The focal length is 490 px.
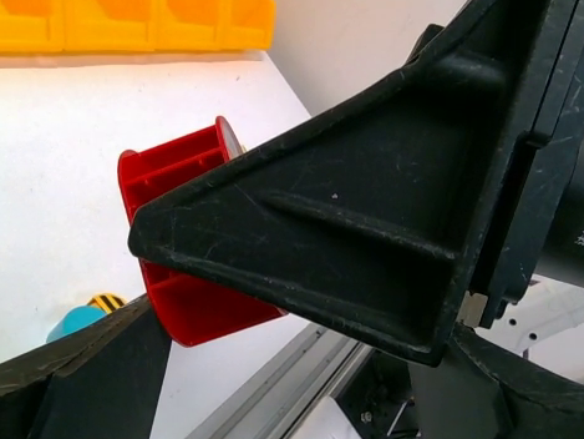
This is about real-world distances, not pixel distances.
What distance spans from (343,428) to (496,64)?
45.0 cm

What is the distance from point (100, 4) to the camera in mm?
588

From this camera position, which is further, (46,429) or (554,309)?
(554,309)

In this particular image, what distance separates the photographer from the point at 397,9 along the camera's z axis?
73.9 cm

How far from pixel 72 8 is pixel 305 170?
17.62 inches

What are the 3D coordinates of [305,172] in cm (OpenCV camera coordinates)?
(0.3, -1.1, 11.5)

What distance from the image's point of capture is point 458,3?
692 mm

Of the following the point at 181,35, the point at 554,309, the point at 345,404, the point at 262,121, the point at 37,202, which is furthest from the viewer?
the point at 262,121

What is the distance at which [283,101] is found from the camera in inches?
30.34

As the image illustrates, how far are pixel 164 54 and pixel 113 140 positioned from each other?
18.6cm

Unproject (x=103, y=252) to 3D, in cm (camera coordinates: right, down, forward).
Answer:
(-15.9, 2.8, 41.8)

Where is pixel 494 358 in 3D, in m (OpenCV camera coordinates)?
(0.040, 0.027, 0.092)

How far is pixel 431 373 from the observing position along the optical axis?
91 millimetres

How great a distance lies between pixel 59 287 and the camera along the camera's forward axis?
0.375 metres

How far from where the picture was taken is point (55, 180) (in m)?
0.424

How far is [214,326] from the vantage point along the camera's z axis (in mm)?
137

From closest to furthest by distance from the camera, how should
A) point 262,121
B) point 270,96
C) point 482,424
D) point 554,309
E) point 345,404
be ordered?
point 482,424 → point 554,309 → point 345,404 → point 262,121 → point 270,96

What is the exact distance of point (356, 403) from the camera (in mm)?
511

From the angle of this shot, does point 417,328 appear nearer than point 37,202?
Yes

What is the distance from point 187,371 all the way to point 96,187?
0.604 feet

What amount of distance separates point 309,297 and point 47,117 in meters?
0.422
